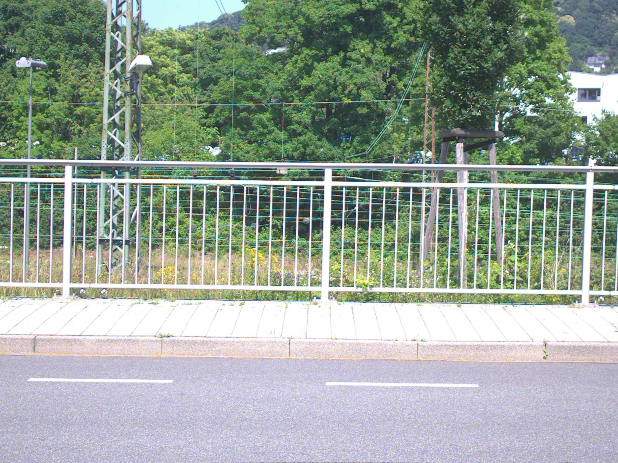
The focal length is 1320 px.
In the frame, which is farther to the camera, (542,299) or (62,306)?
(542,299)

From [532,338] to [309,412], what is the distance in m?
3.28

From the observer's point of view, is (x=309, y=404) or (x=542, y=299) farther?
(x=542, y=299)

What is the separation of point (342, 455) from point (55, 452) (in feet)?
4.53

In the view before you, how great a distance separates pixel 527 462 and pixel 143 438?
6.26 ft

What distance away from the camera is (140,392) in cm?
810

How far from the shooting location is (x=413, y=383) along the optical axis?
8.61m

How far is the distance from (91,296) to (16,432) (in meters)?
5.28

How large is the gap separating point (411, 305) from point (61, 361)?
367 centimetres

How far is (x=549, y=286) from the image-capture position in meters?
12.4

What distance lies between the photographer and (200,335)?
10360 mm

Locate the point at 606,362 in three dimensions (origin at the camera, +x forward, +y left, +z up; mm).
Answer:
(9693, -2183, -958)

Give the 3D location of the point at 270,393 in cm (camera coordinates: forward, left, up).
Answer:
(822, 24, -100)

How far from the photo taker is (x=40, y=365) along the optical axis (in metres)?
9.17

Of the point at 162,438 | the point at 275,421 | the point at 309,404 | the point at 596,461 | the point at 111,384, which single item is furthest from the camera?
the point at 111,384

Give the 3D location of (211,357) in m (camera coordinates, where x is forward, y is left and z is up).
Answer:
(9.72, 0.72, -0.92)

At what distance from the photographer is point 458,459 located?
632cm

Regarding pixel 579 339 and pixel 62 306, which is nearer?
pixel 579 339

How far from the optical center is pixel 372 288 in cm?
1316

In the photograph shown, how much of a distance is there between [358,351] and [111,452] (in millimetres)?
4175

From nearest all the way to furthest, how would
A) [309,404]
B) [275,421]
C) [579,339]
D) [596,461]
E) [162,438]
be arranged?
[596,461], [162,438], [275,421], [309,404], [579,339]

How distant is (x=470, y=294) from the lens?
42.0ft

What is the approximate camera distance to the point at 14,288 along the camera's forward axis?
40.9 ft
